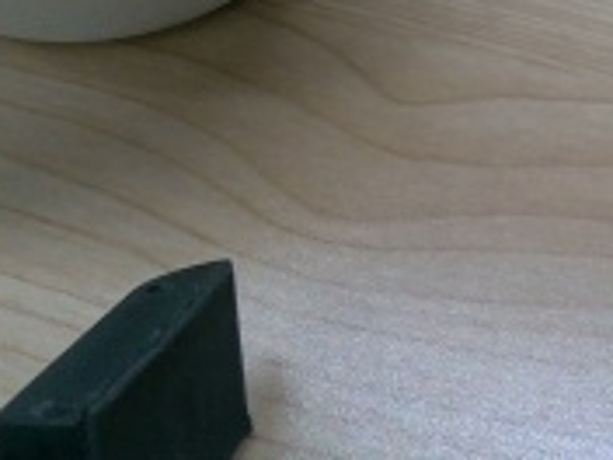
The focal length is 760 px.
please estimate depth for the surface at <569, 430>
Answer: 9.7 cm
Tell which is farther away: the surface at <182, 33> or the surface at <565, 151>.
Answer: the surface at <182, 33>
distance from camera to the surface at <168, 423>?
Answer: 7.4 cm
Need depth of the surface at <123, 40> from the camera.
Answer: 14.9 cm
Camera distance of the surface at <15, 74>?
Answer: 14.9 cm
Depth estimate for the surface at <92, 123>, please.
Answer: 14.0 cm
